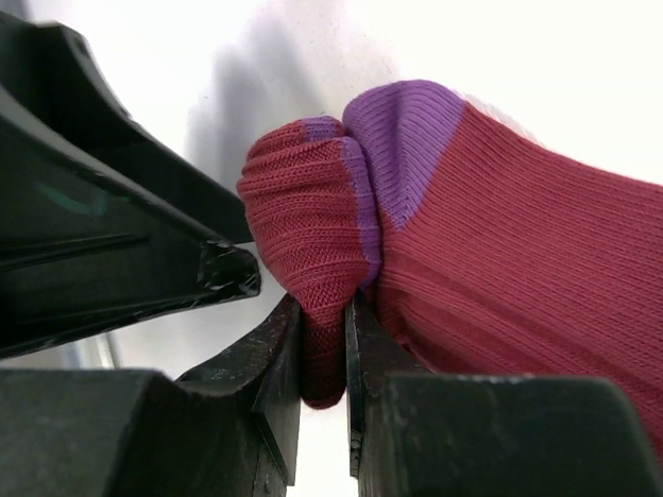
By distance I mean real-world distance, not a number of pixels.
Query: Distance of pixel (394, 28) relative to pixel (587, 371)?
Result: I'd say 125 millimetres.
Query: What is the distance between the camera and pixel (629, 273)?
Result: 99 millimetres from the camera.
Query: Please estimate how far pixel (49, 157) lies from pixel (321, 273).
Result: My estimate is 80 millimetres.
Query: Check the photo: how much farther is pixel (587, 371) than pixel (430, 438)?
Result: Around 73 millimetres deeper.
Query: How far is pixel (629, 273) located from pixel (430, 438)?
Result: Somewhere around 95 millimetres.
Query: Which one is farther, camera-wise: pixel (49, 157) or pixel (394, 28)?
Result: Probably pixel (394, 28).
